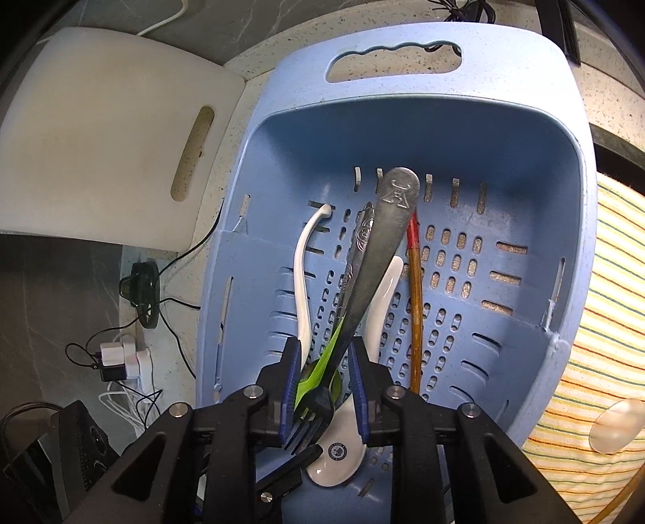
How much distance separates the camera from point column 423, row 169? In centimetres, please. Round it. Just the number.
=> 13
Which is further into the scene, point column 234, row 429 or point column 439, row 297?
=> point column 439, row 297
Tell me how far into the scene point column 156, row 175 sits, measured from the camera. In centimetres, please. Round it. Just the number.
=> 24
